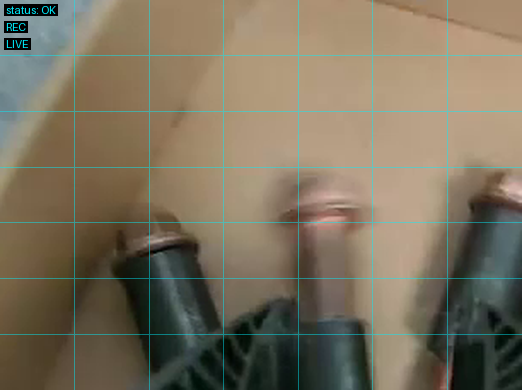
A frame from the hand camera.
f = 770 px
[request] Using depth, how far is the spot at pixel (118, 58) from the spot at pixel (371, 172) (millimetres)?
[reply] 68 millimetres.
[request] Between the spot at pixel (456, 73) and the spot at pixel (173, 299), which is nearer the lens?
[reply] The spot at pixel (173, 299).
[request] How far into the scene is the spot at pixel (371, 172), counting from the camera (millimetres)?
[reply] 199 millimetres.
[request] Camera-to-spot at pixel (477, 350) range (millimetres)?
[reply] 112 millimetres.
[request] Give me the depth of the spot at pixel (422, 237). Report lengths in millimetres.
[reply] 189 millimetres.
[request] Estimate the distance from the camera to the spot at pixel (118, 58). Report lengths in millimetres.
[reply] 177 millimetres.
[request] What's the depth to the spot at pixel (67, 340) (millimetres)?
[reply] 191 millimetres.
